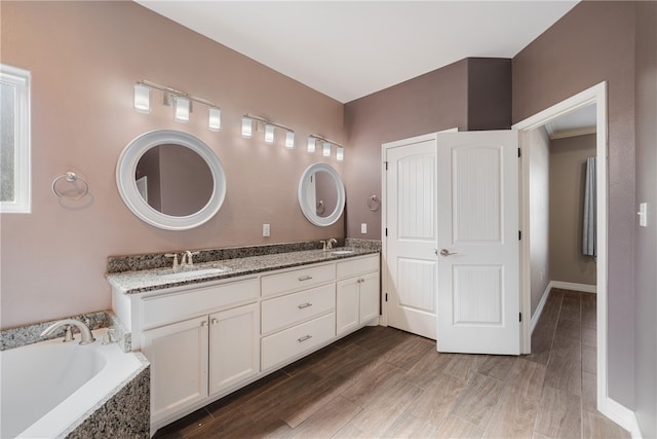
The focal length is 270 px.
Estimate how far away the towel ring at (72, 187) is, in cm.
159.1
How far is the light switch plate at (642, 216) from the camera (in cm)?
140.1
